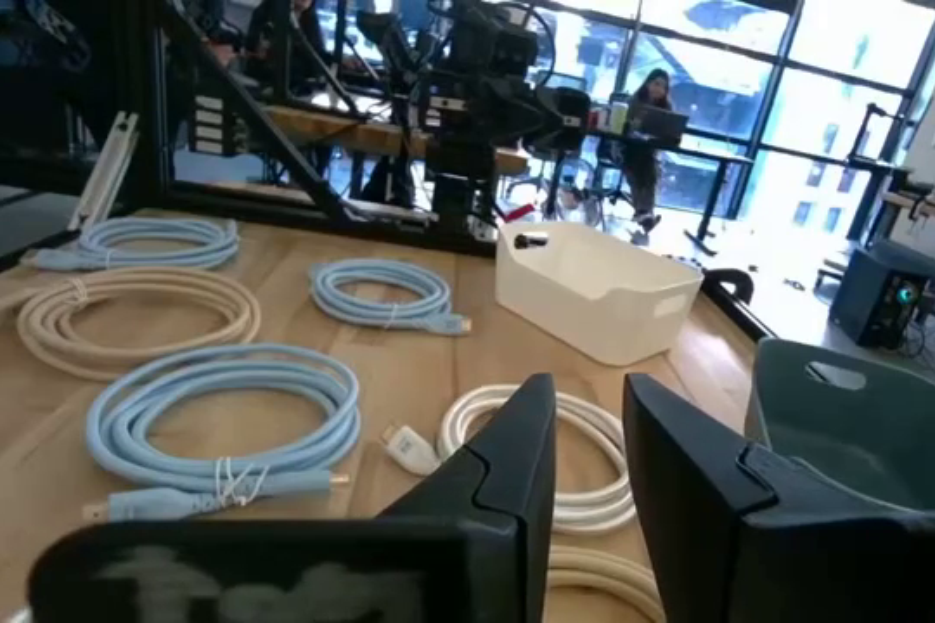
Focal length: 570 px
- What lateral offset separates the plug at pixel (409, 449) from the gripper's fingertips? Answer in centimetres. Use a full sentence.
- The left/right gap between the gripper fingers and the plug at pixel (409, 449) measures 9.9 cm to the left.
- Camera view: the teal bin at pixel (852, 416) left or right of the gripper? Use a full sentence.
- With the gripper as reference, the teal bin sits to the right.
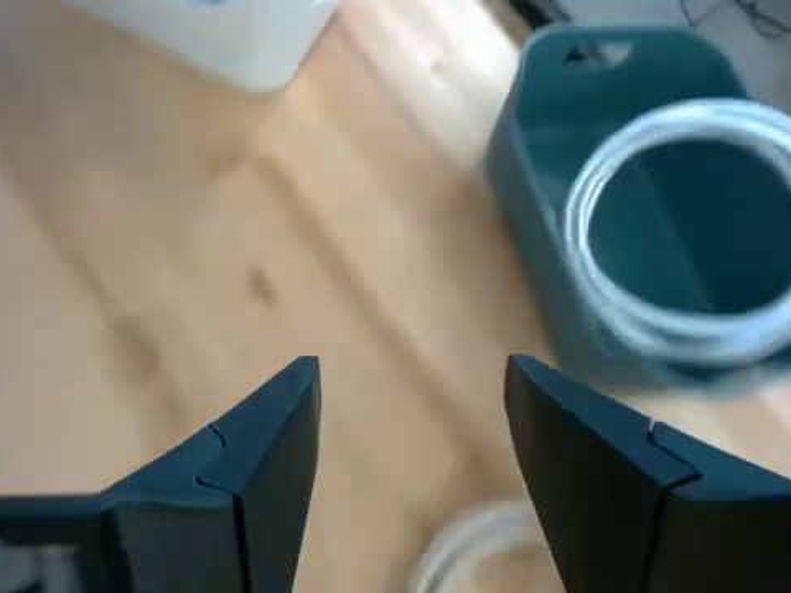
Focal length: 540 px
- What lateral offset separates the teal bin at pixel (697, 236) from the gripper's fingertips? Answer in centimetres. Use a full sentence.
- The left/right gap between the gripper fingers and the teal bin measures 19.8 cm to the right.
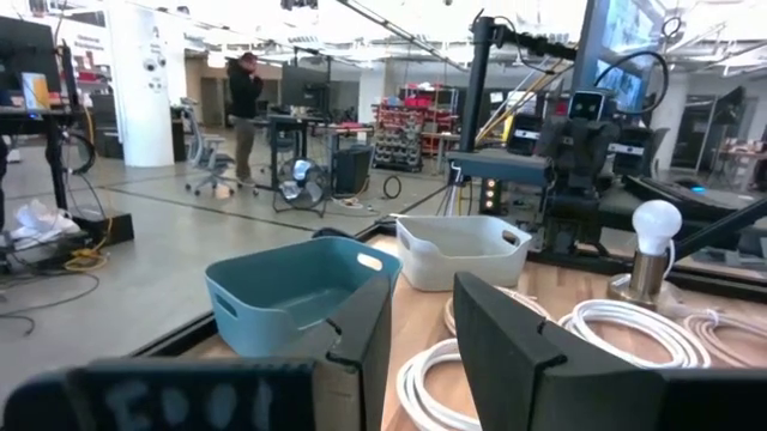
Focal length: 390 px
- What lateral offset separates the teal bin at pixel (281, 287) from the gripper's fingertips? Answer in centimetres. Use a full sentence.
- The left/right gap between the gripper fingers and the teal bin measures 14.5 cm to the left.
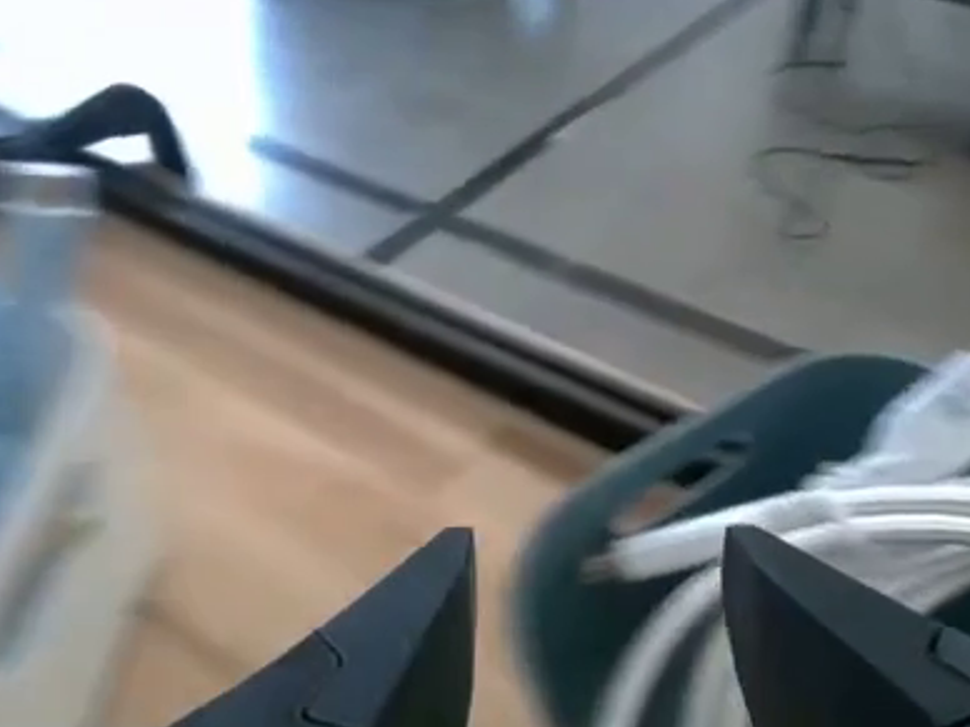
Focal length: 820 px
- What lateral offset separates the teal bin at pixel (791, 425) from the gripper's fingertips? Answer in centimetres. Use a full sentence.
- The left/right gap between the gripper fingers and the teal bin measures 6.0 cm to the right.
